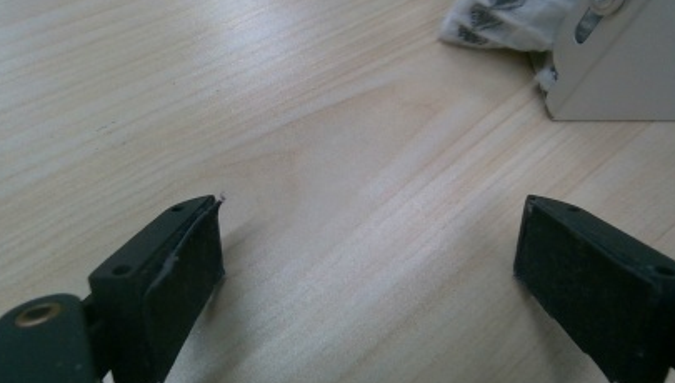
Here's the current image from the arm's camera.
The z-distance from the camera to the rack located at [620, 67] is 4.2 in.
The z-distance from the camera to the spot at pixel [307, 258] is 4.1 in.
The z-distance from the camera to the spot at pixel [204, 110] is 5.1 in.
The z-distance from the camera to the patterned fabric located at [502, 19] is 5.1 in.
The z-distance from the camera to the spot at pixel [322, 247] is 4.1 in.
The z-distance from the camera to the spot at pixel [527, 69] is 5.6 in.
